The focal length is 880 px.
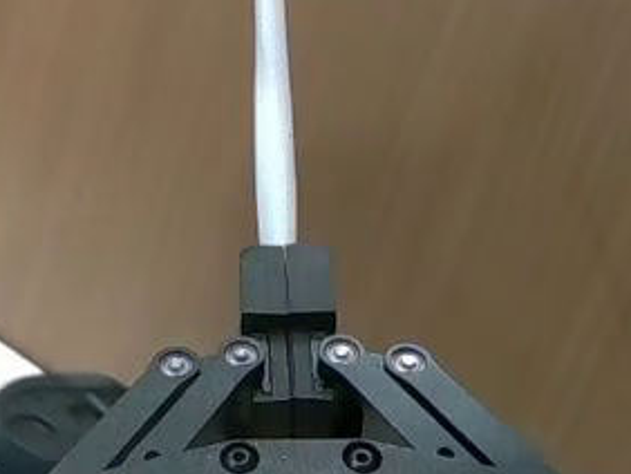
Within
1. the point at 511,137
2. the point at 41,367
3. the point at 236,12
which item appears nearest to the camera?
the point at 511,137

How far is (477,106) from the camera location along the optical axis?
46.8 centimetres

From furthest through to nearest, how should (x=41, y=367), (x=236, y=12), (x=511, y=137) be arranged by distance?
(x=41, y=367)
(x=236, y=12)
(x=511, y=137)

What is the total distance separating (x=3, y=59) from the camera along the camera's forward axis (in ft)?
2.134

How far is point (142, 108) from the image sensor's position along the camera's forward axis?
564 mm

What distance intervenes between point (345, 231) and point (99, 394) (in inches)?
7.09

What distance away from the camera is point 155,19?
569mm

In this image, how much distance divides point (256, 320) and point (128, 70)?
0.440 metres

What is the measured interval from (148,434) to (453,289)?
350 mm

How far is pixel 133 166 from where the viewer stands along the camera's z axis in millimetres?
568

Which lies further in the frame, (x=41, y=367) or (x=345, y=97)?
(x=41, y=367)

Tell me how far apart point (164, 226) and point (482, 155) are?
20.7 centimetres

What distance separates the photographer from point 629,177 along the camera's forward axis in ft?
1.438

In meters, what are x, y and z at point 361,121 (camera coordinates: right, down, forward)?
(0.025, -0.065, 0.496)

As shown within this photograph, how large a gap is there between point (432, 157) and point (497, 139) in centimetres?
3.6

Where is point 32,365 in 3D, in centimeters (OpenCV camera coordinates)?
(-20.0, 9.1, 61.7)

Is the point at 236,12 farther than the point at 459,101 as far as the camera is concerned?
Yes

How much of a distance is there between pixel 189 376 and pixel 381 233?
348mm

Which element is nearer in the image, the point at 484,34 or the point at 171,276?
the point at 484,34

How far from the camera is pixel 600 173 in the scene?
444mm

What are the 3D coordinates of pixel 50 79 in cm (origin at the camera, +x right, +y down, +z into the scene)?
(-19.3, -11.5, 61.8)

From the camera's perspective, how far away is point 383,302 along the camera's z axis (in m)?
0.497

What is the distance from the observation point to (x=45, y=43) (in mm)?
625
